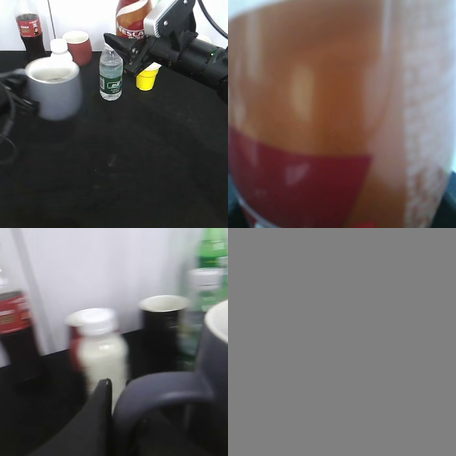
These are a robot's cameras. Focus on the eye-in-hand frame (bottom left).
Give me the depth of pixel x=25, y=400.
[A] 1985 millimeters [B] 349 millimeters [C] 623 millimeters [D] 1112 millimeters
B
Work out how far pixel x=133, y=338 is from the camera's viewpoint.
[A] 798 millimeters [B] 485 millimeters
B
what is distance of pixel x=67, y=411 to the camera
[A] 207 millimeters [B] 134 millimeters [C] 319 millimeters [D] 493 millimeters
C
